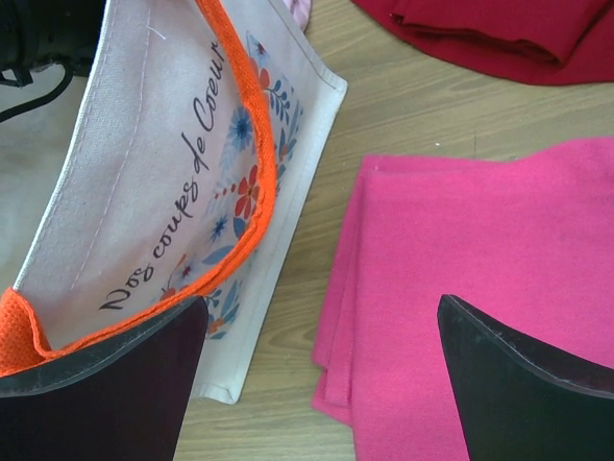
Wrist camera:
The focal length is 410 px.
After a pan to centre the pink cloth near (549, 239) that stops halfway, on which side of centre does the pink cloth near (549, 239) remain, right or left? right
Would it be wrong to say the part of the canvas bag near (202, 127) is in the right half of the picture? yes
